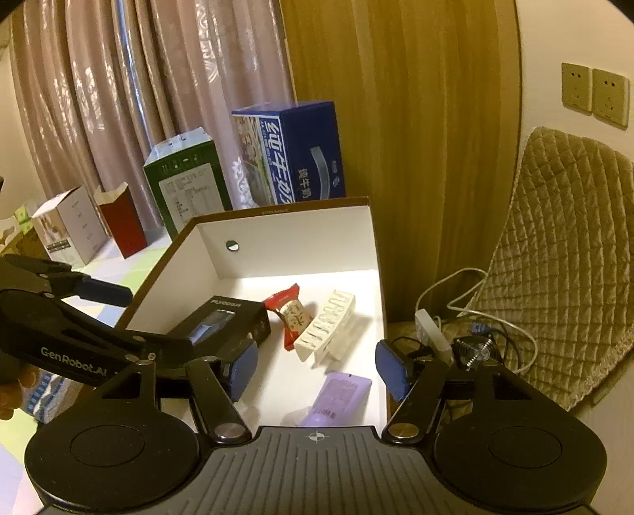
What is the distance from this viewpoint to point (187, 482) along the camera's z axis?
4.0cm

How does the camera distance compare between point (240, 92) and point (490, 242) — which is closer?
point (490, 242)

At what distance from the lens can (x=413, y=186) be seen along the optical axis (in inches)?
23.62

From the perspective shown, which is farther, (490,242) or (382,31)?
(490,242)

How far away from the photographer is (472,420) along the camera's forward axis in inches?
2.21

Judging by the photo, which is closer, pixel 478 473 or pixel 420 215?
pixel 478 473

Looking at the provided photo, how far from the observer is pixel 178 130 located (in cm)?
122.0

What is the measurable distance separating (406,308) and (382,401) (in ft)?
1.927

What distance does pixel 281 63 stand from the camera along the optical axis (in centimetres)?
105.0

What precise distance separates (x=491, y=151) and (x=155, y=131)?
55.42 inches

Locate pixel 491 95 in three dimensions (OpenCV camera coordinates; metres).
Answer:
(0.369, -0.378, 0.460)

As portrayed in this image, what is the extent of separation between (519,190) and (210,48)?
1288mm

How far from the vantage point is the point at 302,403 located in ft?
0.903

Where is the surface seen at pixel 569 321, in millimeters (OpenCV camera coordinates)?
(423, 78, 356)

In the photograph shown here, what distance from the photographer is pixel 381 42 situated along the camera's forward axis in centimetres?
41.3

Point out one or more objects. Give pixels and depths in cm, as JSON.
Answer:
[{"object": "red box", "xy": [122, 221], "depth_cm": 53.4}, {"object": "purple tube", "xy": [340, 395], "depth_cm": 25.0}, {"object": "black FLYCO shaver box", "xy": [222, 321], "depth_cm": 30.2}, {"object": "white box", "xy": [66, 226], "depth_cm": 52.0}, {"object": "red snack packet", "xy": [289, 312], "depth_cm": 33.1}]

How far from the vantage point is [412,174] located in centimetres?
58.3

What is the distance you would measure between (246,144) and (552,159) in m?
0.588
